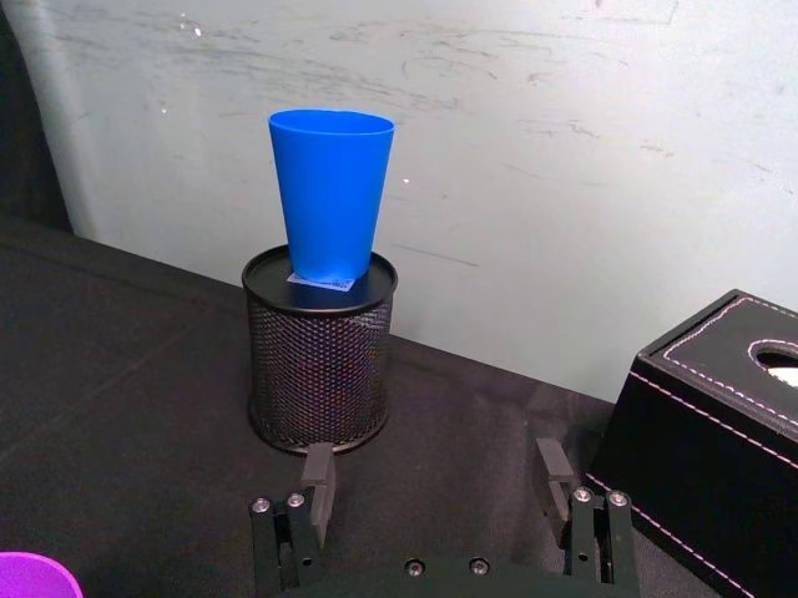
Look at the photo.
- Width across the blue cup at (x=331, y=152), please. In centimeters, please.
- approx. 5.0 centimeters
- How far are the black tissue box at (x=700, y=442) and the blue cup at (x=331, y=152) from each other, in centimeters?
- approx. 21.0 centimeters
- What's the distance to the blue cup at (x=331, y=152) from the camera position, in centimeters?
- approx. 22.2 centimeters
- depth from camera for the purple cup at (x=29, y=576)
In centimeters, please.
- approx. 19.7 centimeters
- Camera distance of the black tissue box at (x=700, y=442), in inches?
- approx. 8.5 inches
